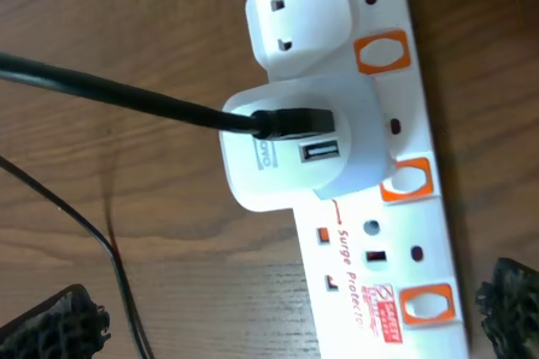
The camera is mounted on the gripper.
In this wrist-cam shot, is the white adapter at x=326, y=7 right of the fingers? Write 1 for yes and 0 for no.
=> 1
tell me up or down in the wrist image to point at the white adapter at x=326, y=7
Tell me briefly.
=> Up, in its own frame.
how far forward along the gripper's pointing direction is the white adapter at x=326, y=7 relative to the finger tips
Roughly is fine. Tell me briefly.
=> Close to 4in.
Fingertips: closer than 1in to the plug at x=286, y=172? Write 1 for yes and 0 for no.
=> 0
